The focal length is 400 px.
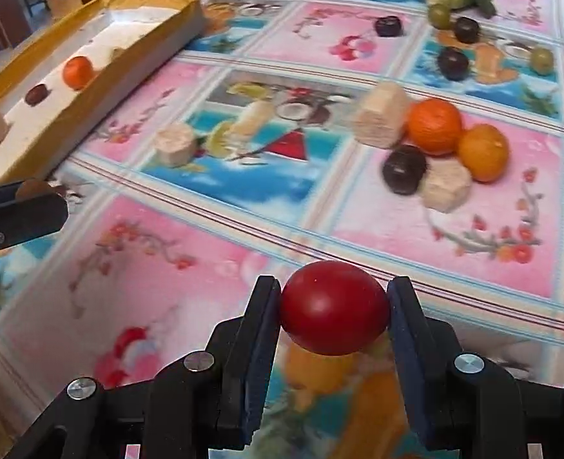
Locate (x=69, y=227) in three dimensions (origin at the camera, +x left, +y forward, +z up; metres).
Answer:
(0.148, 0.246, -0.002)

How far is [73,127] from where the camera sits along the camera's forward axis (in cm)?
28.6

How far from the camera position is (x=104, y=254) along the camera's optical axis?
0.228m

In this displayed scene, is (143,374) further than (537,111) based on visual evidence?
No

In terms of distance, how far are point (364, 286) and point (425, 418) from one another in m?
0.048

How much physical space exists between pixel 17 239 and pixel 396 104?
0.215m

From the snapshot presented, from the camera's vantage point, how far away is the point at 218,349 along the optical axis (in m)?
0.090

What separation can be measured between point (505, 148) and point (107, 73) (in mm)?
306

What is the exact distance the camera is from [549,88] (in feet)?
0.824

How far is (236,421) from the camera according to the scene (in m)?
0.072

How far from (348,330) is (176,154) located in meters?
0.188

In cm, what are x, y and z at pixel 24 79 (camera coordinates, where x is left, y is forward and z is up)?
(31.6, 37.7, 16.5)

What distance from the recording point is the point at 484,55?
0.945 ft

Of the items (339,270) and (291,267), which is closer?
(339,270)

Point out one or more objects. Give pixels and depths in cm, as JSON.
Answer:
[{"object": "red fruit", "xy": [334, 307], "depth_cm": 10.9}]

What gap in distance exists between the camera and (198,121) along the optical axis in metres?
0.289

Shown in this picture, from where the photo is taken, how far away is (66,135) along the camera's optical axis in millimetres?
284

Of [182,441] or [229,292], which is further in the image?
[229,292]
